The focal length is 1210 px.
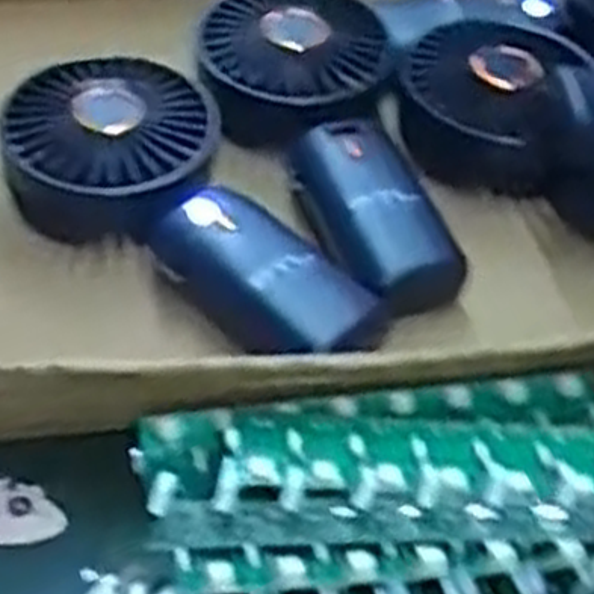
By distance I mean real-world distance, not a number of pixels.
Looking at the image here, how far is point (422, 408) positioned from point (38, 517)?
0.13m

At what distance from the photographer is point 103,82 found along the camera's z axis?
1.616 ft

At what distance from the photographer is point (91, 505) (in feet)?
1.33

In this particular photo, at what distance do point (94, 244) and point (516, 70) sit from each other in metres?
0.19

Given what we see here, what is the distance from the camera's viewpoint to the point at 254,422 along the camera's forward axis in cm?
39.7

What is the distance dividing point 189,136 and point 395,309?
0.361 feet

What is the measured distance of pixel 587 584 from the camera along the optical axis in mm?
357

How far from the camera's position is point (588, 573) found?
0.36m

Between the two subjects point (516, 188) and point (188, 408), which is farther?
point (516, 188)

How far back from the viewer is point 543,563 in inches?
13.84

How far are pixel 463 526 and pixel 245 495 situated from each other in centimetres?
6.6

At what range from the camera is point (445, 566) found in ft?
1.13

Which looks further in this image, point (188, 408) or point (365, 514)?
point (188, 408)

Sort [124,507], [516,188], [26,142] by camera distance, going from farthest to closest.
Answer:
1. [516,188]
2. [26,142]
3. [124,507]

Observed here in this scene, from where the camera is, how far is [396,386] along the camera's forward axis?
41.1 centimetres

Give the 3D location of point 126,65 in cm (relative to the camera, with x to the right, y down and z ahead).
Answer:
(-7.2, -9.8, 50.4)

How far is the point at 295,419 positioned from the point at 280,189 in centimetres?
14.5

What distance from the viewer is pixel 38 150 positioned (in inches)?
18.47

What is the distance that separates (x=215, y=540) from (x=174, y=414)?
5.5 cm

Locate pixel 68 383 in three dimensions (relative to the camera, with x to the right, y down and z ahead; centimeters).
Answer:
(-7.3, 2.7, 38.6)

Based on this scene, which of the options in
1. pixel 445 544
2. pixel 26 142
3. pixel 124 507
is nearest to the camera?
pixel 445 544

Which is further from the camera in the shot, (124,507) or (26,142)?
(26,142)

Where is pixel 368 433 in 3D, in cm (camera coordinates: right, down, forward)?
(2.3, 4.4, 40.4)
